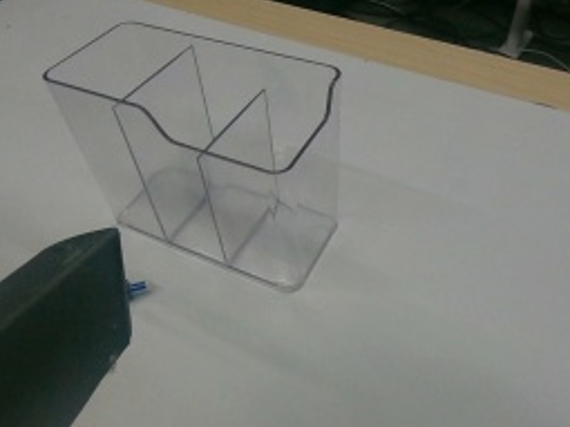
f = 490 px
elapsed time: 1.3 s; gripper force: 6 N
Query: Estimate how far the organiser at pixel (x=213, y=157) lies from the spot at pixel (x=300, y=316) in the physical scene. Report lengths in centimeters. Just the number.
Result: 9.4
Query: Which one is more distant from the lens: the spot at pixel (x=352, y=139) or the spot at pixel (x=555, y=7)?
Result: spot at pixel (x=555, y=7)
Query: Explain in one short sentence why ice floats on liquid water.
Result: Ice floats because it is less dense than liquid water.
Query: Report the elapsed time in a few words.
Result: 1.3 s
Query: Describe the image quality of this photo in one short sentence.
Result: The photo is somewhat dim, grainy and low in resolution.
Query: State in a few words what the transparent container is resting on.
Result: A white tabletop
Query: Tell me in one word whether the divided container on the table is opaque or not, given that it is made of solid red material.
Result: Transparent
Query: Check which of the organiser at pixel (x=213, y=157) and the spot at pixel (x=300, y=316) is farther from the camera.
Result: spot at pixel (x=300, y=316)
